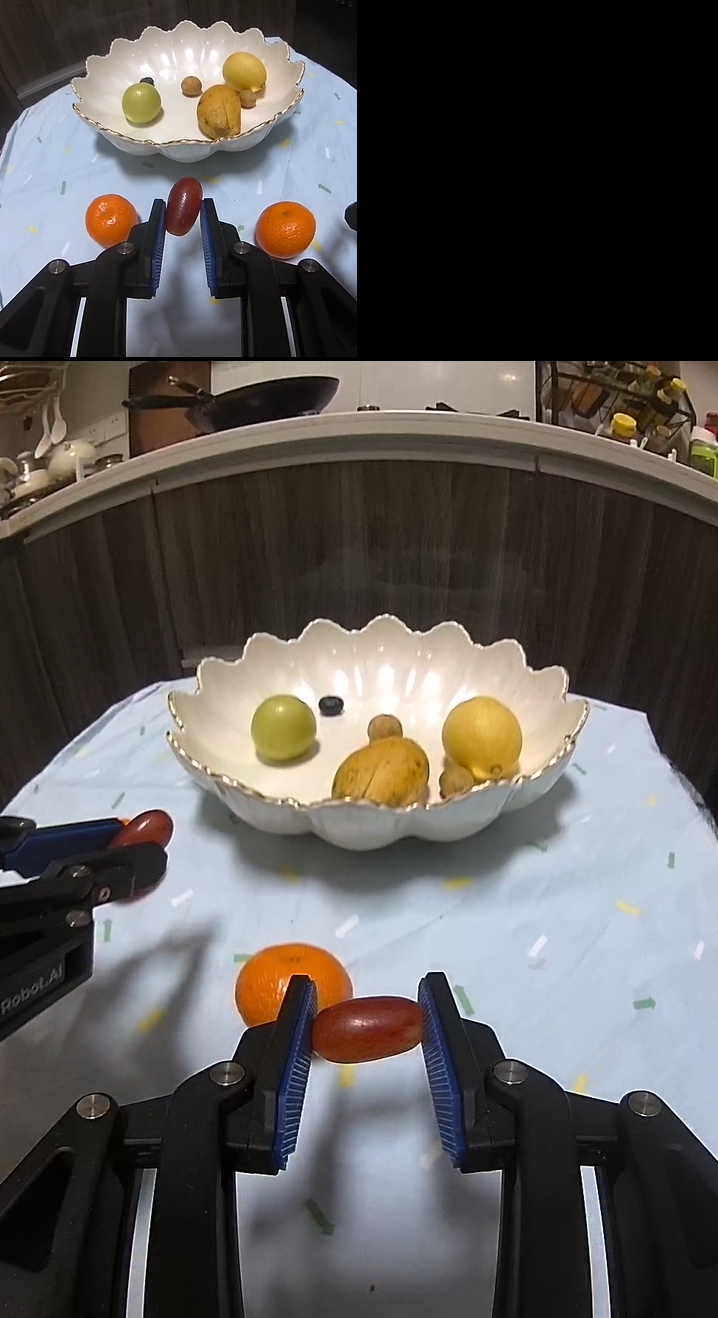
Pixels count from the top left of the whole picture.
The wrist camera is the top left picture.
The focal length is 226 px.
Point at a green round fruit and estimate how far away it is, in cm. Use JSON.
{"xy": [141, 102], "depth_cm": 24.8}
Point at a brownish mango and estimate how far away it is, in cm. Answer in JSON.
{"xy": [218, 112], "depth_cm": 22.9}
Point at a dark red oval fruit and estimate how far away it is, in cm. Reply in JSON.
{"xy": [184, 205], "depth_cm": 11.5}
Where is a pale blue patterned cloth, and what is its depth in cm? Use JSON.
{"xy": [351, 137], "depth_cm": 22.5}
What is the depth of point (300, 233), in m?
0.14
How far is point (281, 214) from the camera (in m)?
0.15
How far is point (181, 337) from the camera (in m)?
0.12
